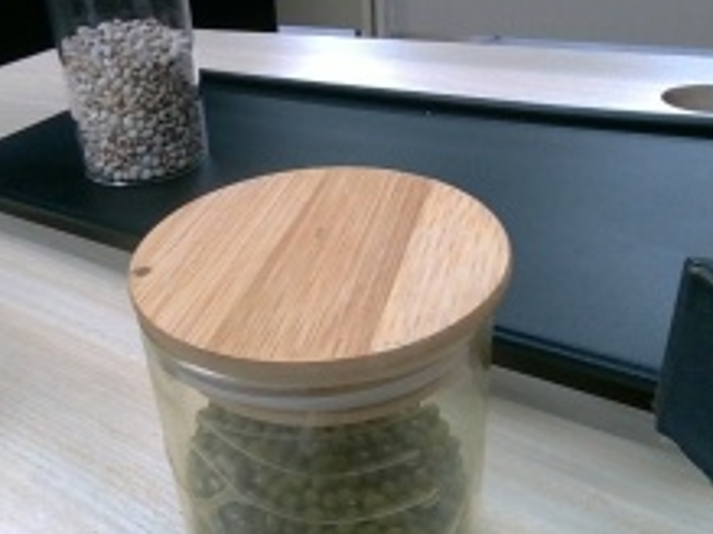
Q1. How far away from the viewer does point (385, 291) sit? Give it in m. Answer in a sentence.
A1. Point (385, 291) sits 0.114 m from the camera.

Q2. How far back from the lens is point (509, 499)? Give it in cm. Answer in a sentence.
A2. Point (509, 499) is at a depth of 19.1 cm.

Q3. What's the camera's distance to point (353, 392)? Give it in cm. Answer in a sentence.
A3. The distance from the camera to point (353, 392) is 10.4 cm.

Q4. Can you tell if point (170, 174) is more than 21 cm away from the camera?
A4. Yes

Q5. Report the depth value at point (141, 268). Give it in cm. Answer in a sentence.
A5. Along the camera's viewing axis, point (141, 268) is 12.1 cm out.

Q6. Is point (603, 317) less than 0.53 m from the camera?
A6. Yes

